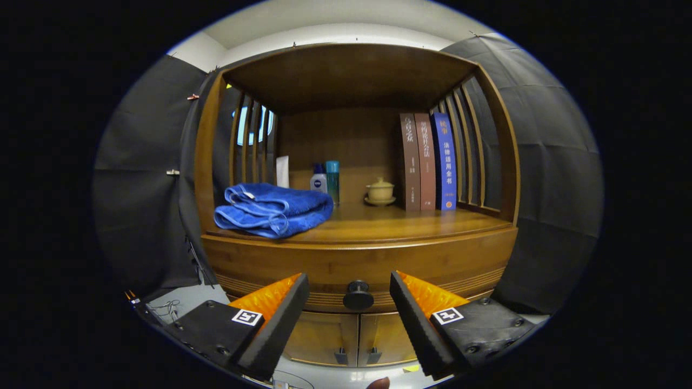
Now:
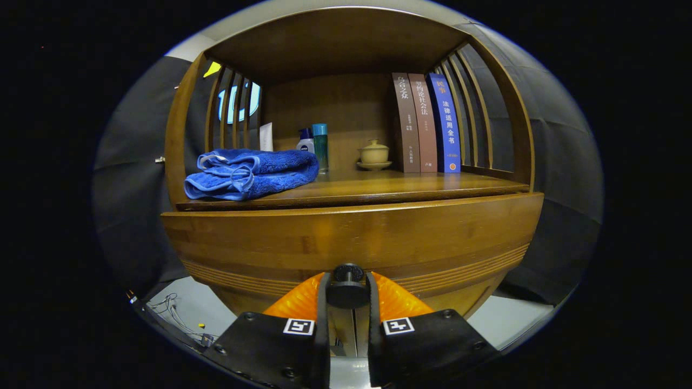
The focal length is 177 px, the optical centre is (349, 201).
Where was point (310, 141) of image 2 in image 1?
[323, 177]
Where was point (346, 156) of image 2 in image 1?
[355, 190]
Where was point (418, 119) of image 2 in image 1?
[420, 162]
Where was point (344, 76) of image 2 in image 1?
[355, 111]
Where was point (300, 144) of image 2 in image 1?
[314, 178]
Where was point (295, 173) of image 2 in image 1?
[315, 213]
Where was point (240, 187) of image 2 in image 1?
[277, 230]
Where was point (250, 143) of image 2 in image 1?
[267, 170]
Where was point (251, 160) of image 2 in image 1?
[280, 203]
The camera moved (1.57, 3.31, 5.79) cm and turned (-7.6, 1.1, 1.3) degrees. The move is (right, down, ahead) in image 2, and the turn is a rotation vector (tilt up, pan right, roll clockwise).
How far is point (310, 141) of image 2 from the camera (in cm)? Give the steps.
Match in image 1: (323, 177)
Lens distortion: too large to triangulate
Depth by eye ≈ 44.5 cm
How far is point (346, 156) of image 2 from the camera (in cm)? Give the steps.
Match in image 1: (355, 190)
Lens distortion: too large to triangulate
Depth by eye ≈ 50.5 cm
